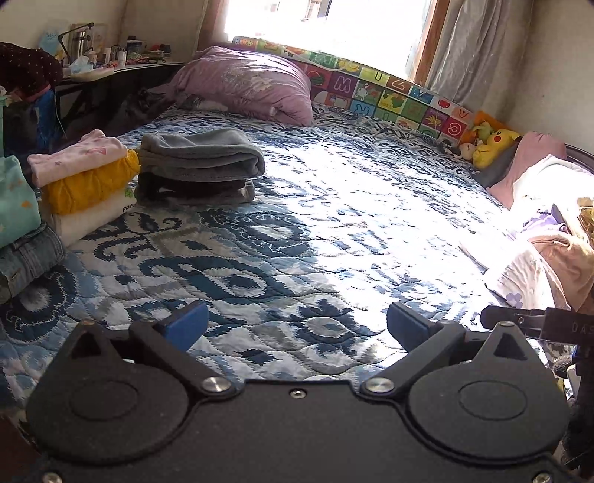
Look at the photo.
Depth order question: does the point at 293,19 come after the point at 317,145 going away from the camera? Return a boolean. true
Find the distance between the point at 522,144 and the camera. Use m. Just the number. 1.161
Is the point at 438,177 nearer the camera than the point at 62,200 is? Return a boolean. false
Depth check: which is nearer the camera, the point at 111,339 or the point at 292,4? point at 111,339
